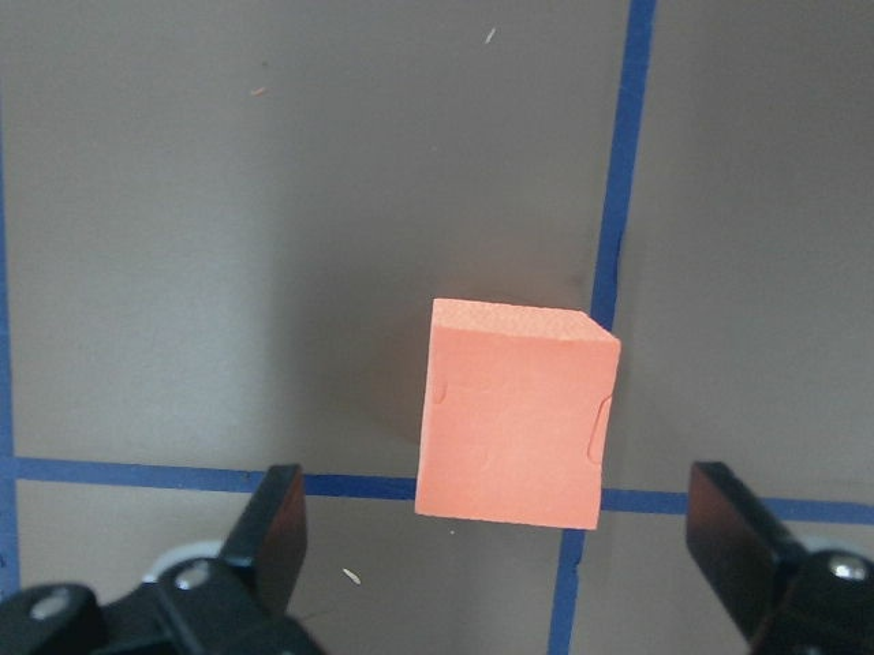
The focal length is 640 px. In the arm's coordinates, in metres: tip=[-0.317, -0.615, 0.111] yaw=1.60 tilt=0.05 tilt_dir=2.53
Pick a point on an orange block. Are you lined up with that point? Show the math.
Orange block: pixel (518, 414)
Where the gripper would land: (483, 426)
Offset right in the image ~ 0.011 m
Offset up in the image ~ 0.005 m
Image right, in the arm's axes = (cos(yaw), sin(yaw)) = (cos(1.60), sin(1.60)) = (-0.029, 1.000)
Image up, in the arm's axes = (-sin(yaw), cos(yaw)) = (-1.000, -0.029)
Move = offset right * image right + offset up * image up = 0.011 * (-0.029, 1.000) + 0.005 * (-1.000, -0.029) = (-0.005, 0.011) m
New position = tip + move = (-0.317, -0.615) + (-0.005, 0.011) = (-0.322, -0.604) m
Length of the move = sqrt((-0.005)**2 + 0.011**2) = 0.012 m
Lined up (within 0.02 m)? 0.012 < 0.02, so yes
